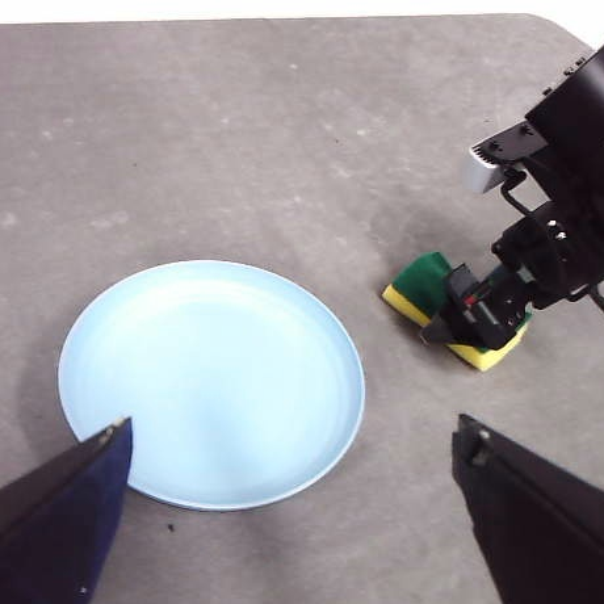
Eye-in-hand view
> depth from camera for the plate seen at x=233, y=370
42.0 centimeters
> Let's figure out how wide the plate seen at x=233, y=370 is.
19.7 centimeters
